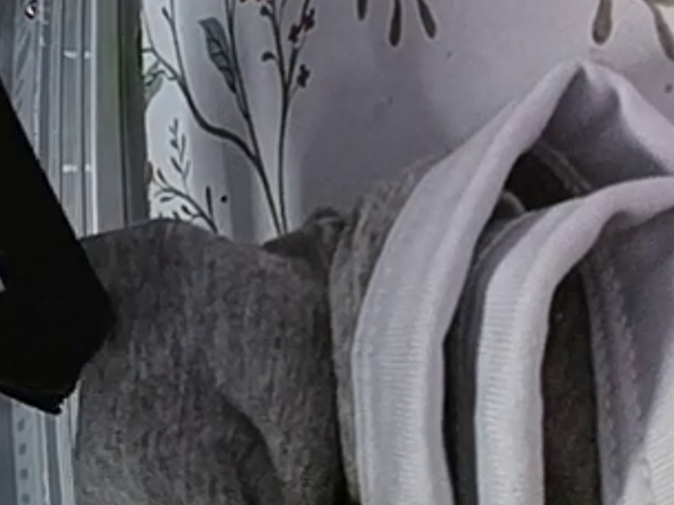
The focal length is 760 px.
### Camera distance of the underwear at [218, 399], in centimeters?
9.5 centimeters

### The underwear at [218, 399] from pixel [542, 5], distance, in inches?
2.7 inches

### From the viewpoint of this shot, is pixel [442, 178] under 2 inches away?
no

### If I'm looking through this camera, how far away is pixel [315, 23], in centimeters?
14.1 centimeters

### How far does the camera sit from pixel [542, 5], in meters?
0.097 meters

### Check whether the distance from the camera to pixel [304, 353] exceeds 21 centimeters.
no

